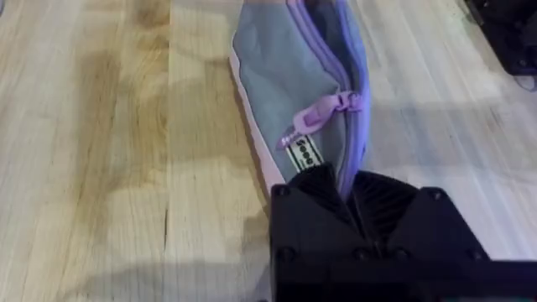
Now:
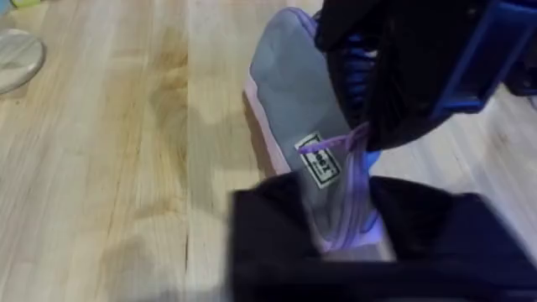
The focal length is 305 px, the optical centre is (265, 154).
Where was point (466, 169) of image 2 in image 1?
[459, 146]
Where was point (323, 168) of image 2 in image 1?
moved
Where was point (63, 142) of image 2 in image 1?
[25, 103]
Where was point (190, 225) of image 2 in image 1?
[170, 197]
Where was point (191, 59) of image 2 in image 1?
[174, 16]
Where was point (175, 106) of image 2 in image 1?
[155, 69]
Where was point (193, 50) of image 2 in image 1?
[175, 8]
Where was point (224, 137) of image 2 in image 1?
[209, 104]
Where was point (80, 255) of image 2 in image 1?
[45, 228]
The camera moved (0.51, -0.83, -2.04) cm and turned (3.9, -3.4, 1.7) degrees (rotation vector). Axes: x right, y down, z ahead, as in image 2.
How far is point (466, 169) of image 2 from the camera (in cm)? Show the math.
In image 1: (459, 146)
Lens distortion: small
Without the rotation = (459, 146) rotated by (-3.9, 3.4, -1.7) degrees = (485, 161)
Parallax in x = 485 - 466 = 19 px
Pixels from centre = 485 - 265 = 220 px
Depth = (focal length * move right - pixels from centre * move ahead) / parallax = (305 * 0.51 - 220 * (-2.04)) / 19 = (155.55 - (-448.8)) / 19 = 604.35 / 19 = 31.8 cm
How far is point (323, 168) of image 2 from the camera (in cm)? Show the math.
In image 1: it moved, so can't triangulate
Depth by eye ~ 21.0 cm
